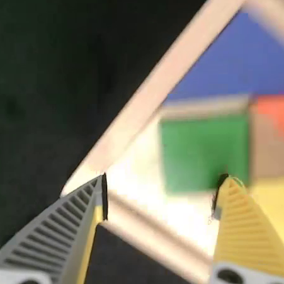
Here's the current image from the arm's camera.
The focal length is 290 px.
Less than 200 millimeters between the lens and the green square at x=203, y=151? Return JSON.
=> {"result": true}
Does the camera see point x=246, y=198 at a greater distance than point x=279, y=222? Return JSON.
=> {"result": false}
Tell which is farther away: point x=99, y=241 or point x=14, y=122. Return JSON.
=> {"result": "point x=99, y=241"}
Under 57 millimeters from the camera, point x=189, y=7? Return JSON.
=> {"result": false}
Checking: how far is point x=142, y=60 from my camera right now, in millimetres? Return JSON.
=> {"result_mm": 113}
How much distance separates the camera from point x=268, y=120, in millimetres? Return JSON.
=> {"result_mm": 120}
